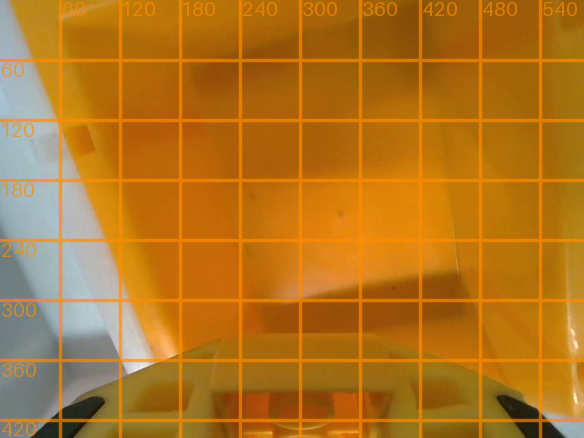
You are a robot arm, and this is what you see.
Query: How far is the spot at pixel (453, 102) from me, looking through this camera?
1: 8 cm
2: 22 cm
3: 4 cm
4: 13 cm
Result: 4
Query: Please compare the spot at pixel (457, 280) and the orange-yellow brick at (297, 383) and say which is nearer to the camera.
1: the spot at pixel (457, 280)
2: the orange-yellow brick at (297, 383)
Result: 2
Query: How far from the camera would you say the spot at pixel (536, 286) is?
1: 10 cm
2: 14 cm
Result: 1
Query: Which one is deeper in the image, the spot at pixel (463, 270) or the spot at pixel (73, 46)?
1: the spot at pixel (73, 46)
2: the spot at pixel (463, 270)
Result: 2
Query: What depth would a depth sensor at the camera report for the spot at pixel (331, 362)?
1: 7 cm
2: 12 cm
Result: 1
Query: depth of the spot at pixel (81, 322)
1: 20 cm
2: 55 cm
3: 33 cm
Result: 1
